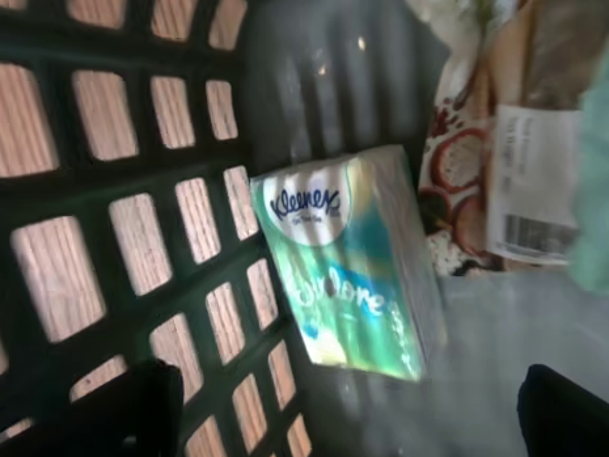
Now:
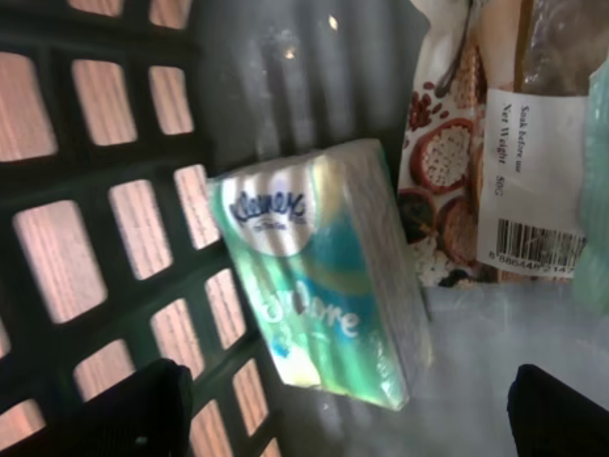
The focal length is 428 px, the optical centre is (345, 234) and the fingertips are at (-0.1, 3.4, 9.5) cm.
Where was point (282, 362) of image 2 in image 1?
[311, 342]
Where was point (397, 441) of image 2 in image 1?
[411, 420]
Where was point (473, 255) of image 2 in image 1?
[483, 247]
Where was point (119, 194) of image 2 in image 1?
[177, 190]
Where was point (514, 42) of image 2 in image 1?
[519, 66]
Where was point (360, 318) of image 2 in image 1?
[385, 299]
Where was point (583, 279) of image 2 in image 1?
[578, 263]
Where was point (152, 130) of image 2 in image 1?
[206, 135]
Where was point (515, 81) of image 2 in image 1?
[520, 98]
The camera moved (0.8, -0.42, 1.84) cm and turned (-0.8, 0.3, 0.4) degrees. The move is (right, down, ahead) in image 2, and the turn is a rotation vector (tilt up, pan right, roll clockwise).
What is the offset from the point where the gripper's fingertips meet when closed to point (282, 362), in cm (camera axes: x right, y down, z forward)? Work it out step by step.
In image 1: (311, 342)
Lens distortion: small
With the camera's turn undone = (311, 342) rotated by (0.8, -0.3, -0.4) degrees = (310, 336)
Parallax in x = 310 - 282 = 28 px
Pixels from centre = 310 - 345 = -35 px
Depth = (focal length × move right - pixels from centre × move ahead) / parallax = (428 × 0.8 - (-35) × 1.84) / 28 = (342.4 - (-64.4)) / 28 = 406.8 / 28 = 14.5 cm
Right of the camera = (x - centre x) × depth / focal length = (282 - 345) × 14.5 / 428 = -2.1 cm
Down from the camera = (y - centre y) × depth / focal length = (362 - 234) × 14.5 / 428 = 4.3 cm
From the fingertips = (right, down, depth) - fingertips = (-2.1, 4.3, 14.5) - (-0.1, 3.4, 9.5) = (-2.0, 0.9, 5.0) cm
Between the fingers? no
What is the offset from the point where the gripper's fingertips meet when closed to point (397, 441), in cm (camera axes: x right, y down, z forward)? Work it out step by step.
In image 1: (411, 420)
Lens distortion: small
With the camera's turn undone = (411, 420) rotated by (0.8, -0.3, -0.4) degrees = (410, 412)
Parallax in y = 412 - 441 = -29 px
Pixels from centre = 412 - 234 = 178 px
Depth = (focal length × move down - pixels from centre × move ahead) / parallax = (428 × (-0.42) - 178 × 1.84) / (-29) = (-179.76 - 327.52) / (-29) = -507.28 / (-29) = 17.5 cm
Right of the camera = (x - centre x) × depth / focal length = (397 - 345) × 17.5 / 428 = 2.1 cm
Down from the camera = (y - centre y) × depth / focal length = (441 - 234) × 17.5 / 428 = 8.5 cm
From the fingertips = (right, down, depth) - fingertips = (2.1, 8.5, 17.5) - (-0.1, 3.4, 9.5) = (2.2, 5.1, 8.0) cm
Between the fingers? no
